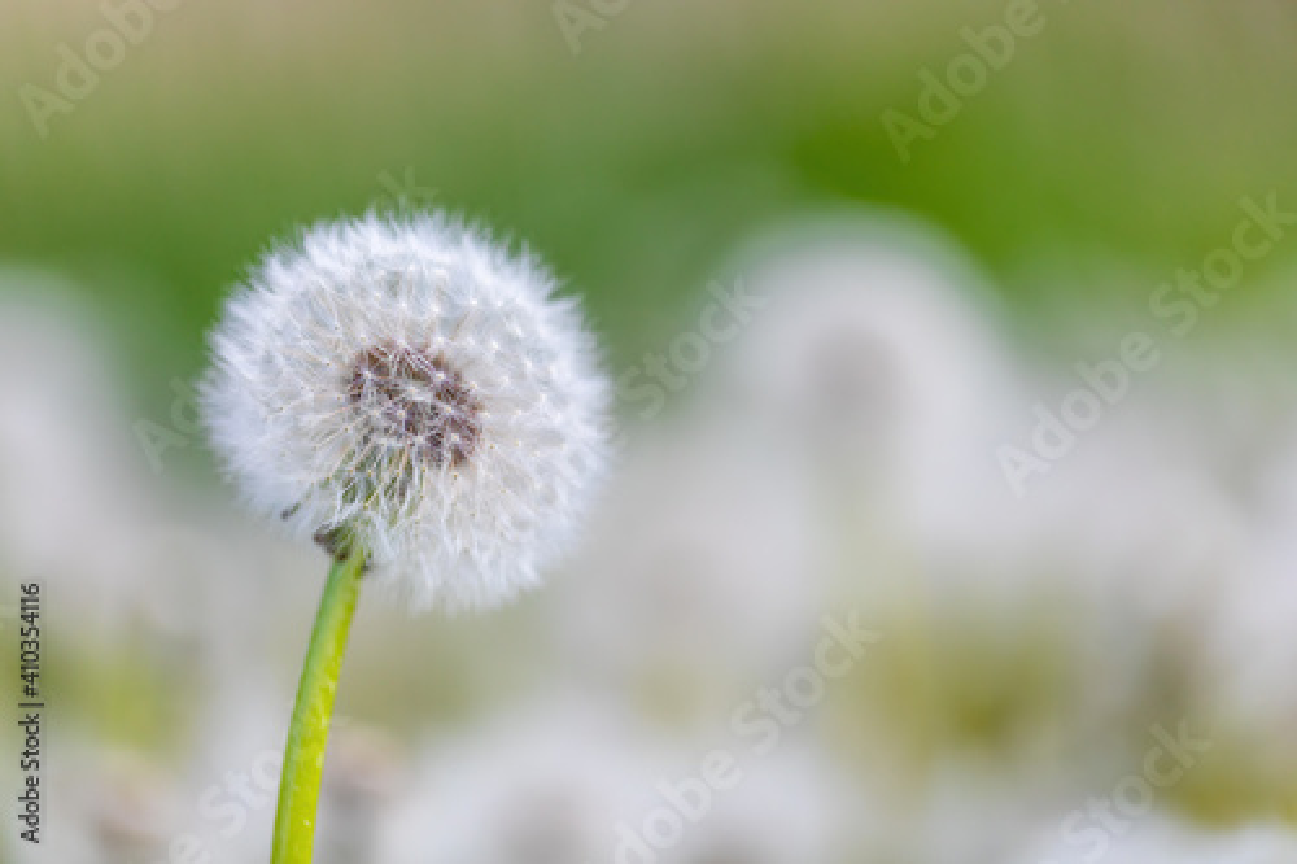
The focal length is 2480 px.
Find the real distance, not the image one, between the green stem @ <315, 714> and the fuzzy white sphere @ <411, 403>.
0.046 m

How wide is the fuzzy white sphere @ <411, 403> from the gripper's point of view?
0.047 m

Range to the green stem @ <315, 714>?
0.238 m

